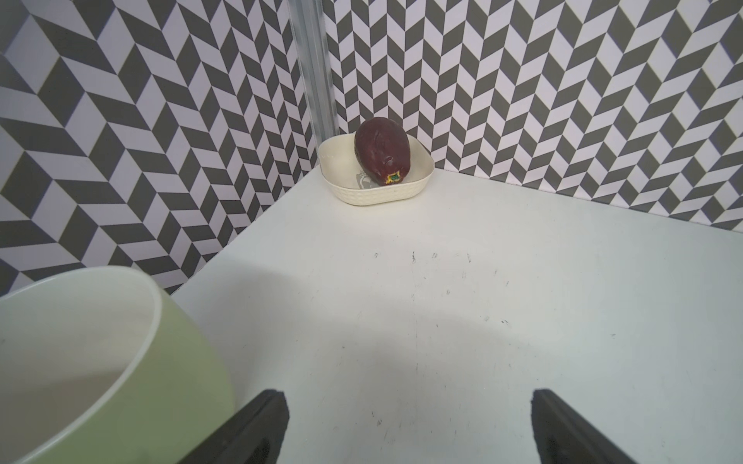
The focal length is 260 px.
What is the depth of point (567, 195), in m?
0.408
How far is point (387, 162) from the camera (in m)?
0.361
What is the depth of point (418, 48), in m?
0.372
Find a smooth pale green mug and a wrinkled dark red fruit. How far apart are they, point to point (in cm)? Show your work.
Smooth pale green mug: at (117, 387), depth ≈ 9.0 cm
Wrinkled dark red fruit: at (380, 142), depth ≈ 36.1 cm
Gap in the image plane ≈ 19.6 cm
Depth gap = 36.1 − 9.0 = 27.1 cm
Distance = √(gap in the image plane² + depth gap²) = √(19.6² + 27.1²) = 33.4 cm
